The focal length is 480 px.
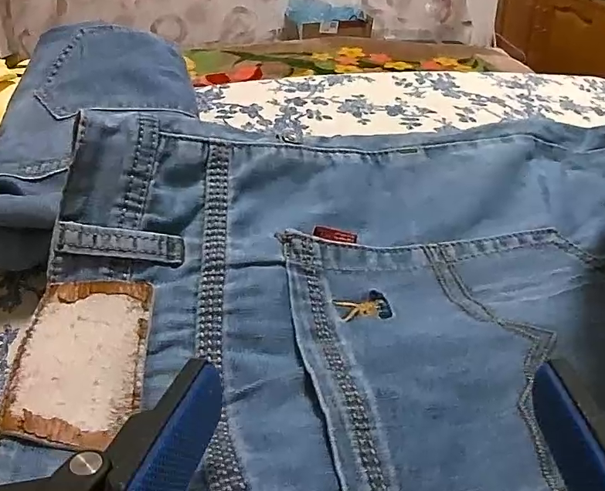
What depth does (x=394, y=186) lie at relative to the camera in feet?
0.763

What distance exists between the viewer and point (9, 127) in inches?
11.12

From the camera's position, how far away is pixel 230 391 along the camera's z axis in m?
0.145

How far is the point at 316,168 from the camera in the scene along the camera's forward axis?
0.231m

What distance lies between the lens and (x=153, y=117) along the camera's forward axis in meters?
0.196

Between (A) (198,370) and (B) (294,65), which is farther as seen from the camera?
(B) (294,65)

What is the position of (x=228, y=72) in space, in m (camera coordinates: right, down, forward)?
(-0.194, -0.426, 1.138)

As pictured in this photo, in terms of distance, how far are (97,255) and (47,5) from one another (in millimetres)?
1945

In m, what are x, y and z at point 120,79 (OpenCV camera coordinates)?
(-0.131, -0.115, 0.308)

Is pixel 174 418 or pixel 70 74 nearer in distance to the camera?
pixel 174 418

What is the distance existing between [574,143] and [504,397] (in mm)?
195

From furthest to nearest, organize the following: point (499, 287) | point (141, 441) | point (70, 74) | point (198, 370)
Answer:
1. point (70, 74)
2. point (499, 287)
3. point (198, 370)
4. point (141, 441)

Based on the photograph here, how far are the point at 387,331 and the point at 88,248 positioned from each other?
119 millimetres

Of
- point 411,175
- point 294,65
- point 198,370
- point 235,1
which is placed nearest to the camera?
point 198,370

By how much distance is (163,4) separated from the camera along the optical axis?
1.677 m

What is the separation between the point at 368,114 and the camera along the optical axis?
13.96 inches

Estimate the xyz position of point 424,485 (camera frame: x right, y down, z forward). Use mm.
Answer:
(32, 67, 119)

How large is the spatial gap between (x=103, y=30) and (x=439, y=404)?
0.371m

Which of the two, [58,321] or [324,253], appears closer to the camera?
[58,321]

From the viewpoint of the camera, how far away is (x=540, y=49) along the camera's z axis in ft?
5.494

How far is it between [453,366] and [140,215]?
13.3 centimetres

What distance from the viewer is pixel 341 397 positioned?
0.141 meters

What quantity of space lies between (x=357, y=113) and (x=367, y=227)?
0.170 metres
